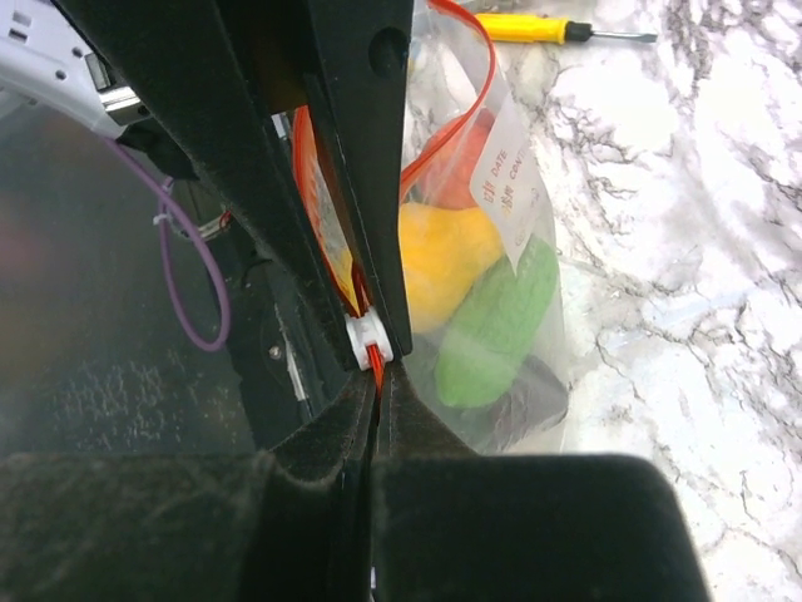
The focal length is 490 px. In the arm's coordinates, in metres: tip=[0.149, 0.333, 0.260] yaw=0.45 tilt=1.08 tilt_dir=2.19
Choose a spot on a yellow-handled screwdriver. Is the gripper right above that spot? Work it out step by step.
Yellow-handled screwdriver: pixel (505, 28)
Going straight down, the gripper lands at: (384, 368)
Offset right in the picture ≈ 0.024 m
Offset up in the picture ≈ 0.284 m
Picture right, in the arm's axes = (cos(yaw), sin(yaw)) = (cos(0.45), sin(0.45)) = (0.900, 0.435)
Picture up, in the arm's axes = (-sin(yaw), cos(yaw)) = (-0.435, 0.900)
Move = offset right × picture right + offset up × picture up = 0.024 × (0.900, 0.435) + 0.284 × (-0.435, 0.900) = (-0.102, 0.266) m
Goal = tip + move = (0.149, 0.333) + (-0.102, 0.266) = (0.047, 0.599) m
Length of the move = √((-0.102)² + 0.266²) = 0.285 m
Lined up (within 0.02 m)? 0.285 ≥ 0.02, so no
